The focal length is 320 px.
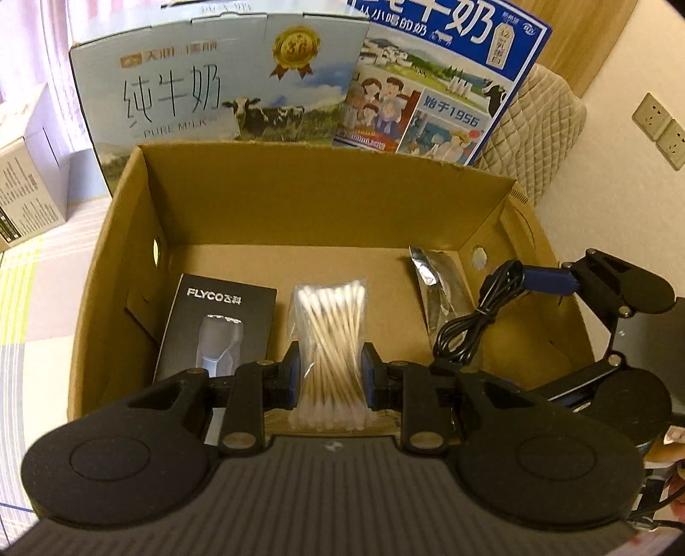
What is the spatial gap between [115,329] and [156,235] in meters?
0.12

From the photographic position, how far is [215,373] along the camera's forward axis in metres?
0.20

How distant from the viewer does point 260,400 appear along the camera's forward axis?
0.255 feet

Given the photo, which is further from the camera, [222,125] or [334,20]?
[222,125]

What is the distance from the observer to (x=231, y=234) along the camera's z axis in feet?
0.96

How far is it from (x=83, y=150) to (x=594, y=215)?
3.456 ft

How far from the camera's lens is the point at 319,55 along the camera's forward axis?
0.26 meters

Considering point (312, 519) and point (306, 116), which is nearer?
point (312, 519)

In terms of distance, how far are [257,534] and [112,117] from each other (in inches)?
12.23

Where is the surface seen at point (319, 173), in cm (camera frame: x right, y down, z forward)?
(-1.1, -7.7, 24.0)

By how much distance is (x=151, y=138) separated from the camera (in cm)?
25.1

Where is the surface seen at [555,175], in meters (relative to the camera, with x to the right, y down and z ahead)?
(0.600, -0.262, 0.684)

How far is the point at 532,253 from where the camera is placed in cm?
24.6

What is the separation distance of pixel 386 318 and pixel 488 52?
323 mm

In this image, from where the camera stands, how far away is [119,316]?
163 mm

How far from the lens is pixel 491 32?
0.808 feet

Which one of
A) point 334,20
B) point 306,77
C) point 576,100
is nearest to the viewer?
point 334,20

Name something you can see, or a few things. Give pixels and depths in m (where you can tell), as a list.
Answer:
- black FLYCO box [218, 325]: 0.221 m
- silver foil packet [433, 282]: 0.289 m
- open cardboard box [300, 201]: 0.266 m
- grey carton [26, 180]
